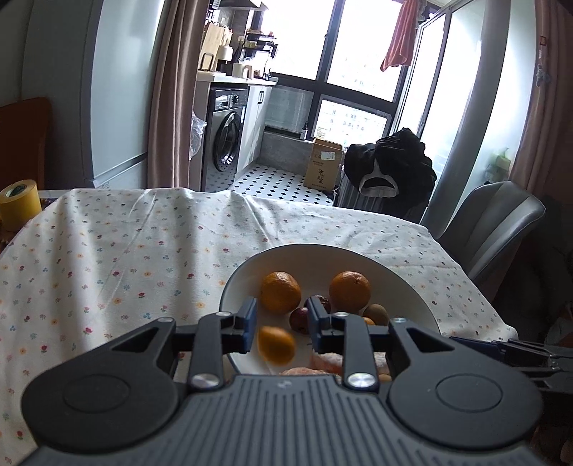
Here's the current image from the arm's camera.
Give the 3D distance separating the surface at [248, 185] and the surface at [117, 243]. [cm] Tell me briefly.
205.4 centimetres
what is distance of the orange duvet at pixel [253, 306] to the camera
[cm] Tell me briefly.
I can't see the orange duvet here.
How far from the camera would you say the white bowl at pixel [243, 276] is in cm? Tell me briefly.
Approximately 23.9 centimetres.
